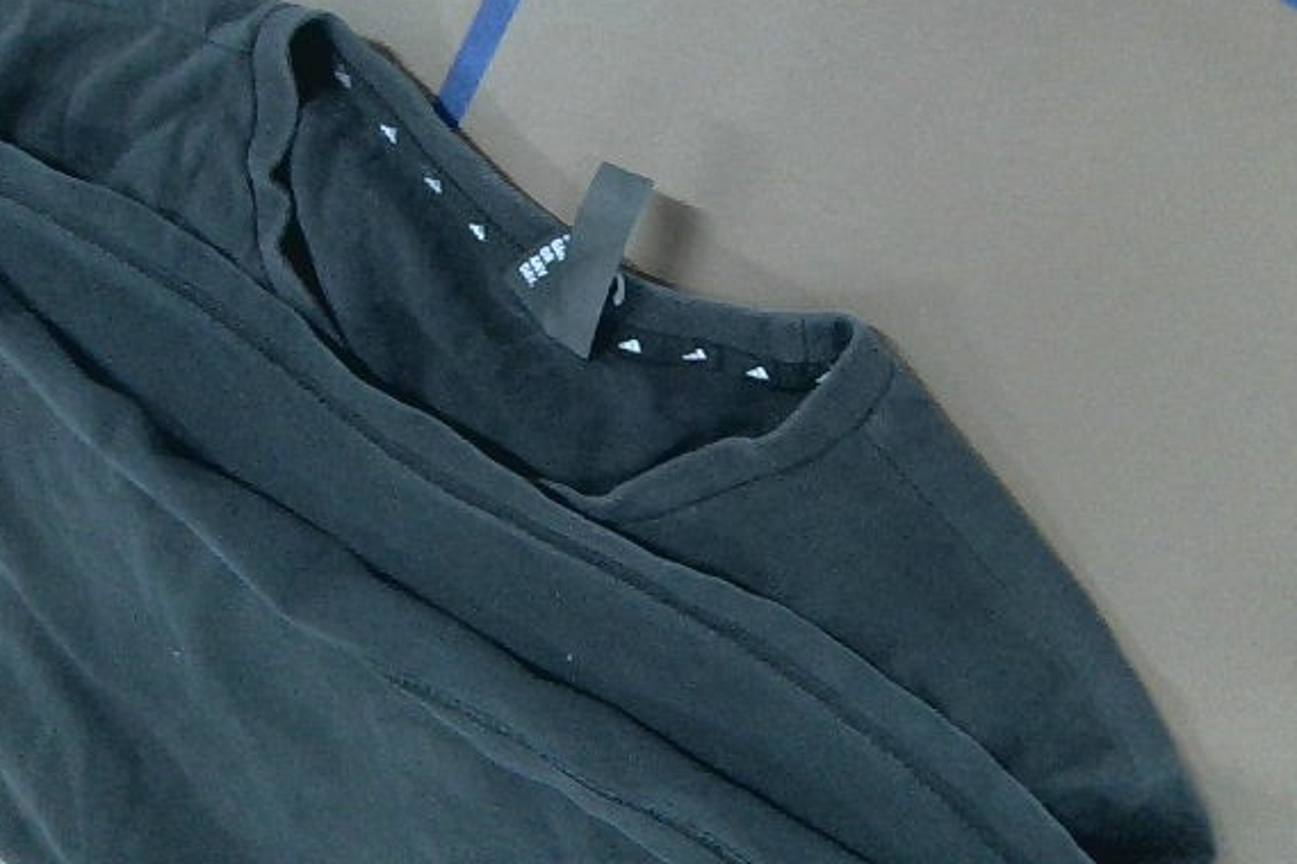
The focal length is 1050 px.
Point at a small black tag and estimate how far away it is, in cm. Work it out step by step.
Location: (564, 276)
Endpoints: (543, 330), (604, 163)
Span in pixels = √((604 − 543)² + (330 − 163)²) = 178 px
Real span ≈ 5.2 cm
Distance = focal length × real span ÷ span in pixels = 1050 × 5.2 ÷ 178 = 30.7 cm
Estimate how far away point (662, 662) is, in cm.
31.8
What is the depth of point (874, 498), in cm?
29.2
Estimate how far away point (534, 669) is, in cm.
33.3
